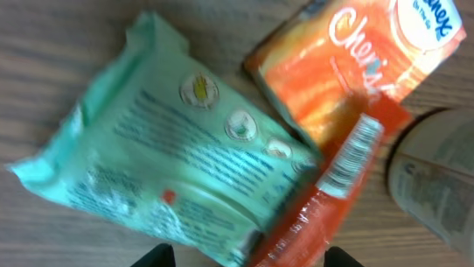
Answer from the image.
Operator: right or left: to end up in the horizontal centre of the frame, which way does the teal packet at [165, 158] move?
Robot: right
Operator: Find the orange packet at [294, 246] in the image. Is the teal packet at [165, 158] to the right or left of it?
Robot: left
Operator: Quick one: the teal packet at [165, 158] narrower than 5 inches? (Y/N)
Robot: Y
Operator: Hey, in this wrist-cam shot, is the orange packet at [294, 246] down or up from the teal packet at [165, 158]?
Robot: down
